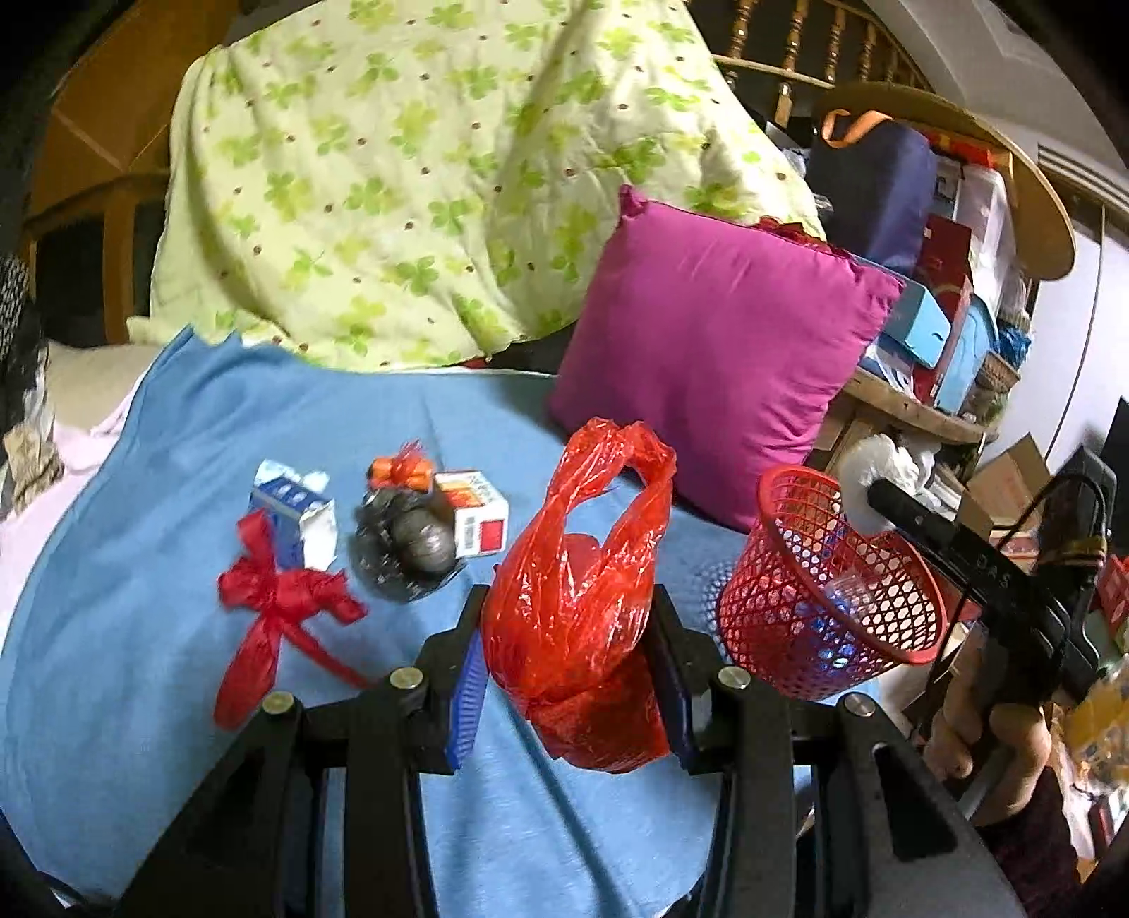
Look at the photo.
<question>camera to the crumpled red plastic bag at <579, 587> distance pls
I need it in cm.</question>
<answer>Close to 10.1 cm.</answer>
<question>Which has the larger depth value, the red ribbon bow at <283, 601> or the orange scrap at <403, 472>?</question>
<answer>The orange scrap, by depth.</answer>
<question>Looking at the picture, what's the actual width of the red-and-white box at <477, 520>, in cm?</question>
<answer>Maybe 4.7 cm.</answer>
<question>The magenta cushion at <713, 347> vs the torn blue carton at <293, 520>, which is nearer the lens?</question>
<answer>Closer: the torn blue carton</answer>
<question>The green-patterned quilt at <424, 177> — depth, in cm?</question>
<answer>It's 76.2 cm away.</answer>
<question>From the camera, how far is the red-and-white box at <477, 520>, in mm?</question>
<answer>353 mm from the camera.</answer>
